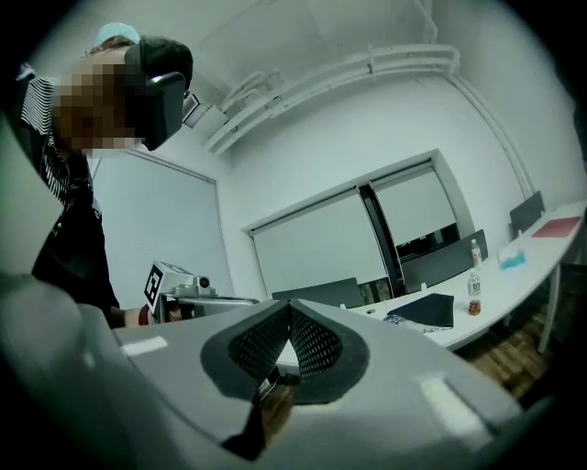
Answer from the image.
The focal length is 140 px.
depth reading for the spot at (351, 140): 41.4 inches
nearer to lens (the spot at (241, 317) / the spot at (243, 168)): The spot at (241, 317)
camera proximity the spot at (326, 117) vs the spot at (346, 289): The spot at (346, 289)
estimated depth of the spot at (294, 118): 52.5 inches
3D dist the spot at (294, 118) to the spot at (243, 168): 33.7 inches
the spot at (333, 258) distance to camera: 47.6 inches
